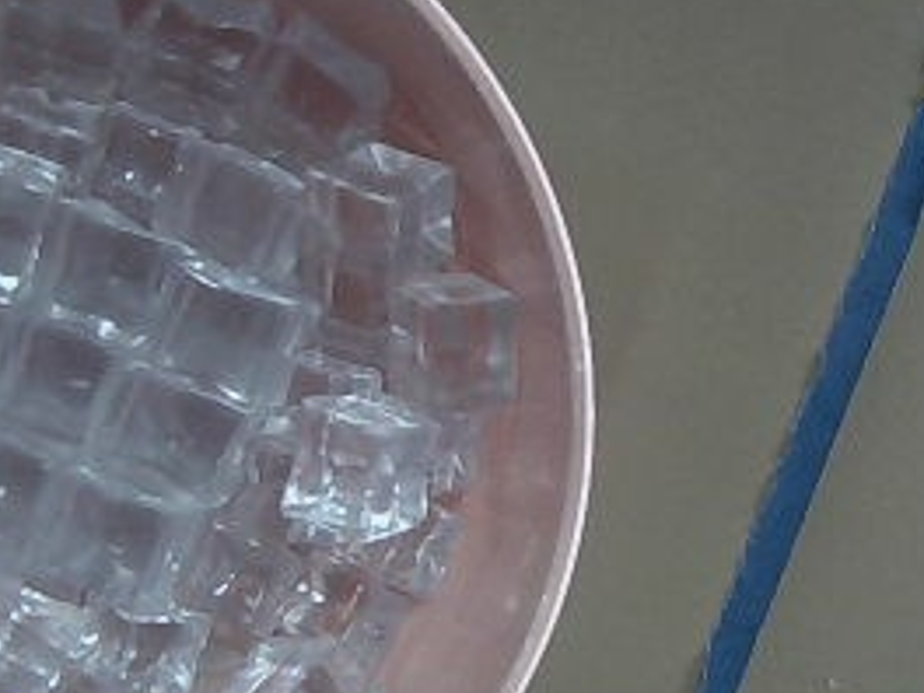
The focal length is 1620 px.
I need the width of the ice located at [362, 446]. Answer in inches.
1.0 inches
